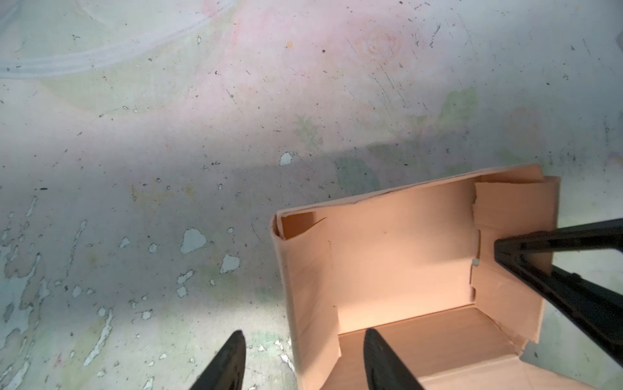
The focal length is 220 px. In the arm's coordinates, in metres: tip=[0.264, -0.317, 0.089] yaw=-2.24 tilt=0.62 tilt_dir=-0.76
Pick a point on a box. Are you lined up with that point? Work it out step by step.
Box: at (386, 257)
Spot straight below the gripper: (297, 322)
Offset right in the image ≈ 0.071 m
Offset up in the image ≈ 0.029 m
Image right, in the arm's axes = (cos(yaw), sin(yaw)) = (cos(-2.24), sin(-2.24)) = (-0.620, -0.784)
Image up, in the arm's axes = (-sin(yaw), cos(yaw)) = (0.784, -0.620)
Move = offset right * image right + offset up * image up = 0.071 * (-0.620, -0.784) + 0.029 * (0.784, -0.620) = (-0.021, -0.074) m
New position = tip + move = (0.264, -0.317) + (-0.021, -0.074) = (0.243, -0.391) m
Distance to move = sqrt((-0.021)^2 + (-0.074)^2) = 0.077 m
Lined up (within 0.02 m)? 0.077 >= 0.02, so no
